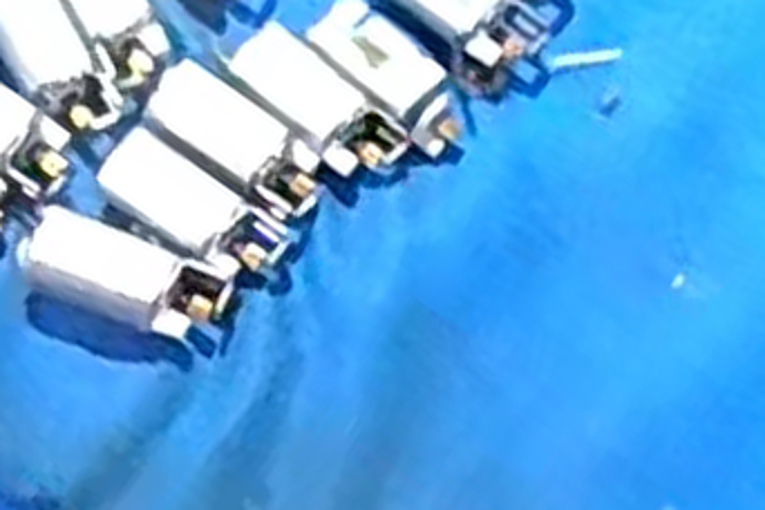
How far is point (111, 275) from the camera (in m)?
0.387
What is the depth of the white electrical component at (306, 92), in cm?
41.7
